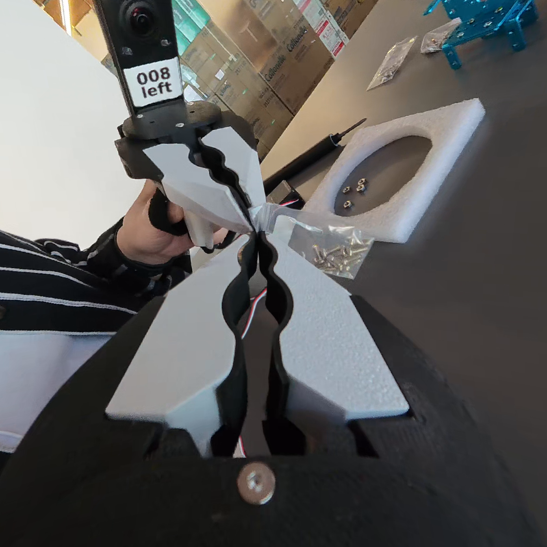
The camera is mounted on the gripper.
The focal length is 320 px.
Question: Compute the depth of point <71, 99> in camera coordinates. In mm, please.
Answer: 1909

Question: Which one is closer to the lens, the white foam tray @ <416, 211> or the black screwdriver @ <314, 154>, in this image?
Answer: white foam tray

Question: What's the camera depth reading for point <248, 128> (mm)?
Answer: 216

